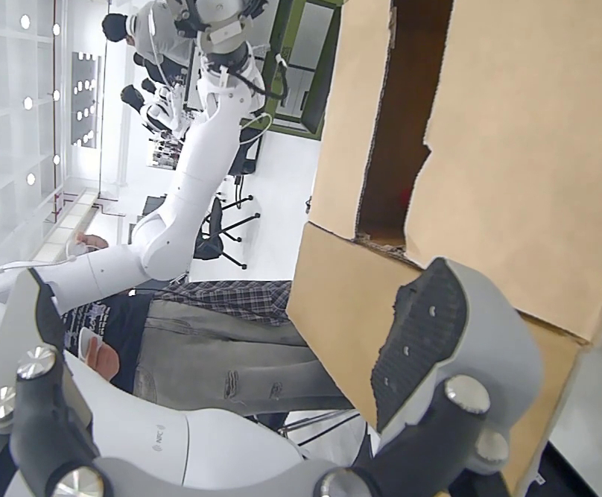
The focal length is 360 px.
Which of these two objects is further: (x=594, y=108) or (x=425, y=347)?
(x=594, y=108)

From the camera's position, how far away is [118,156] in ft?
19.38

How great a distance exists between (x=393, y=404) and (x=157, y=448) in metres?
0.43

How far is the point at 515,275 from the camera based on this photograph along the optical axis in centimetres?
18.5

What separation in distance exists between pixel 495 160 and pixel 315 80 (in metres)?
2.05

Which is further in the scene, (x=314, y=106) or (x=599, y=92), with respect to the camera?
(x=314, y=106)

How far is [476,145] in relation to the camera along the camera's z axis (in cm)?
21.3

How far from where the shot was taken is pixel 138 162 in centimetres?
592.6

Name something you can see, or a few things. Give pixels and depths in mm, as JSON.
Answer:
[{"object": "box", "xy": [546, 97], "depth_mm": 179}]

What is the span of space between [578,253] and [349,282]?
18.1 centimetres

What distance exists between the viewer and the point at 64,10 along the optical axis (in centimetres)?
515.5

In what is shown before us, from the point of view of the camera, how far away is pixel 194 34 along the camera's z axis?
41.9 cm

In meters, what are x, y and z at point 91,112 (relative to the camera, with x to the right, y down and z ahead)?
(-3.697, -2.420, 5.712)

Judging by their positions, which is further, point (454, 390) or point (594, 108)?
point (594, 108)

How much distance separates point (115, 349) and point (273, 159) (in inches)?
101.70

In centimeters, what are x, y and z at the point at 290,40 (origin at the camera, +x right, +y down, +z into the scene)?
(-5.2, -90.3, 156.7)

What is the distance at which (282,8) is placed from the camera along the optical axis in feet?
5.01

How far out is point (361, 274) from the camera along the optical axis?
308 millimetres
